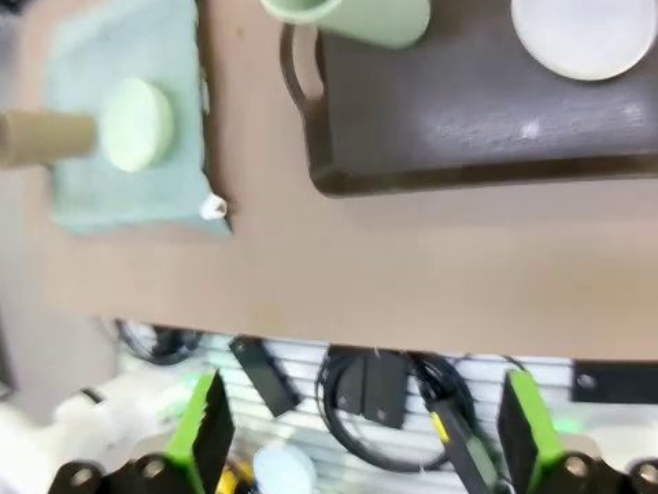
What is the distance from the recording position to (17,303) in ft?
9.322

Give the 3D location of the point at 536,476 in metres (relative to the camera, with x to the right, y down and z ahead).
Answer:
(0.045, 0.051, 0.095)

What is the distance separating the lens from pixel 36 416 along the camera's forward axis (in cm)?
308.7

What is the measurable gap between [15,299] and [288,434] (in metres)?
2.862

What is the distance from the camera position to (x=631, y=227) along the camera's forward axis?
37.1cm

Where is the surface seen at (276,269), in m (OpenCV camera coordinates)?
(-0.060, 0.026, 0.568)

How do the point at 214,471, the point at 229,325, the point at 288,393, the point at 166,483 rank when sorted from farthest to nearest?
the point at 288,393, the point at 229,325, the point at 214,471, the point at 166,483

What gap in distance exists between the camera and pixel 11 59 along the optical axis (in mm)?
2413

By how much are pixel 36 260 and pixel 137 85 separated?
524 millimetres

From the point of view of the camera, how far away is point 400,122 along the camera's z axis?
457 mm

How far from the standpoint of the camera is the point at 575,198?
15.46 inches

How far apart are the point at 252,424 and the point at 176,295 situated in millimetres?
309

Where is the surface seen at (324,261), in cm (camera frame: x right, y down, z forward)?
(-0.5, 1.5, 53.4)

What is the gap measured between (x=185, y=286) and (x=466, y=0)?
0.488m

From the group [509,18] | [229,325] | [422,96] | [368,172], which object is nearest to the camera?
[509,18]

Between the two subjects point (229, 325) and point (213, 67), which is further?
point (229, 325)

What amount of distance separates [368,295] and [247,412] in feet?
1.457

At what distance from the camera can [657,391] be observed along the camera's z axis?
48.8 cm

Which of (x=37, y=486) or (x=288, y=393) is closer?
(x=37, y=486)

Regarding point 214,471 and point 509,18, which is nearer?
point 214,471

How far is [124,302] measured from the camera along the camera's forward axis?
2.416ft

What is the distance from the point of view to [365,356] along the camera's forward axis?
684 millimetres

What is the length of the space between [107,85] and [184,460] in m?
0.695
